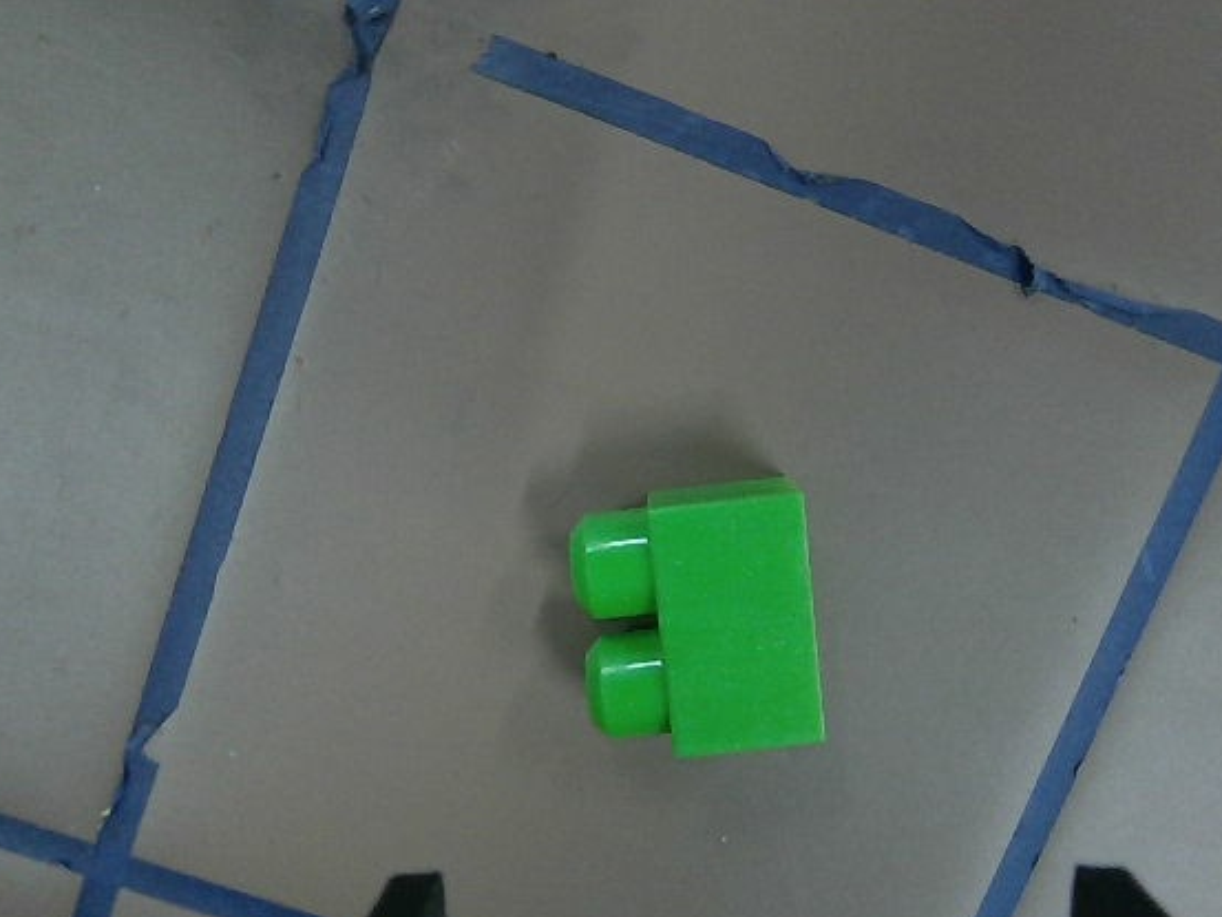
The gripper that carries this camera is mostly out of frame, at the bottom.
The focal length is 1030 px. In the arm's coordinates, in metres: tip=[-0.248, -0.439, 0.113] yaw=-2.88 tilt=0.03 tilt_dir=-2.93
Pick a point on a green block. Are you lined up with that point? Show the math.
Green block: at (712, 557)
Going straight down, the gripper lands at: (715, 726)
Offset right in the image ≈ -0.001 m
Offset up in the image ≈ 0.041 m
Image right, in the arm's axes = (cos(yaw), sin(yaw)) = (cos(-2.88), sin(-2.88)) = (-0.966, -0.259)
Image up, in the arm's axes = (-sin(yaw), cos(yaw)) = (0.259, -0.966)
Move = offset right * image right + offset up * image up = -0.001 * (-0.966, -0.259) + 0.041 * (0.259, -0.966) = (0.012, -0.039) m
New position = tip + move = (-0.248, -0.439) + (0.012, -0.039) = (-0.236, -0.478) m
Length of the move = sqrt(0.012^2 + (-0.039)^2) = 0.041 m
Lined up (within 0.02 m)? 0.041 >= 0.02, so no
